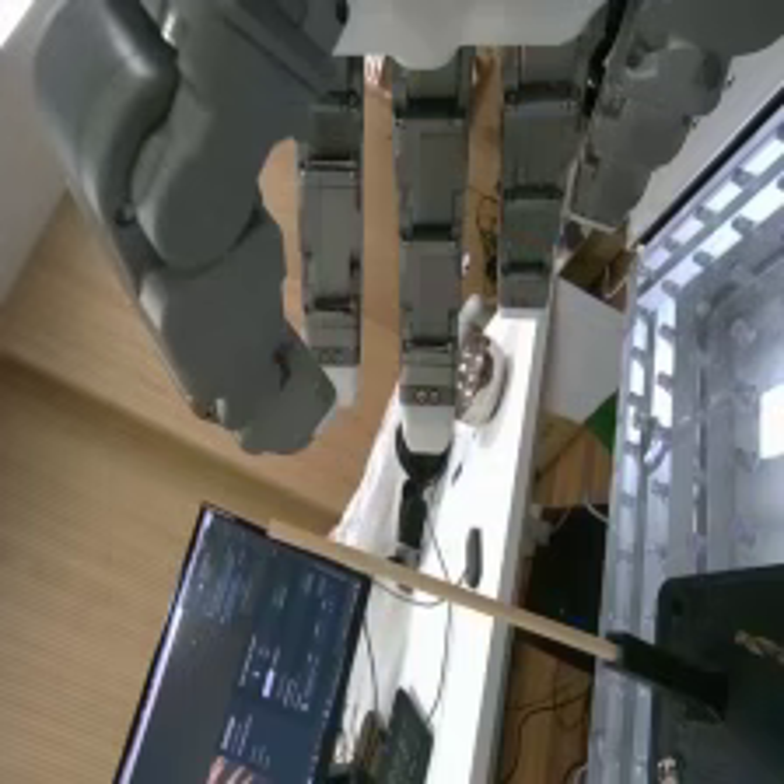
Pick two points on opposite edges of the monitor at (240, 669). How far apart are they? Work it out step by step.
True size: about 32.0 cm
Edges: (162, 644), (342, 702)
Size in pixels = sqrt((342 - 162)^2 + (702 - 644)^2) = 189 px
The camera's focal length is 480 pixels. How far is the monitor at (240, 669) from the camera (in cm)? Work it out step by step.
Distance = focal length * true size / size in pixels = 480 * 32.0 / 189 = 81.3 cm
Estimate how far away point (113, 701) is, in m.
2.20
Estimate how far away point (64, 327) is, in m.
2.35
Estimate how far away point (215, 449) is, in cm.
236.8
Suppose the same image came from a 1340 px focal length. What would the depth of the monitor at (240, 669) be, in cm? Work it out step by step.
Distance = focal length * true size / size in pixels = 1340 * 32.0 / 189 = 226.9 cm
